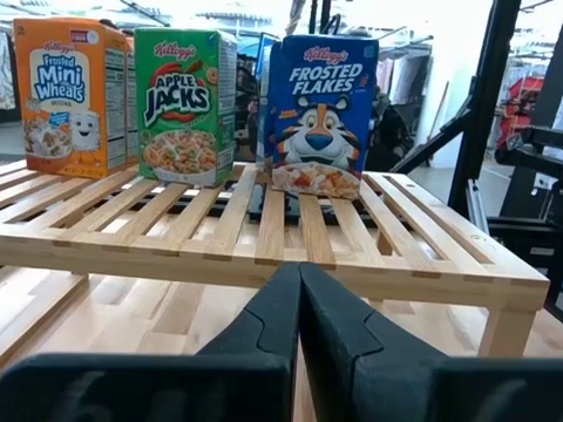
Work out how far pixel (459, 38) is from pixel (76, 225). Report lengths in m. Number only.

5.15

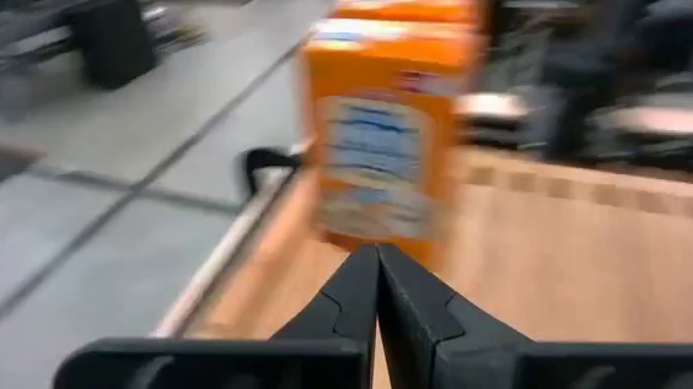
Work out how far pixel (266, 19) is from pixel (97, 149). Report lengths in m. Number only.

2.22

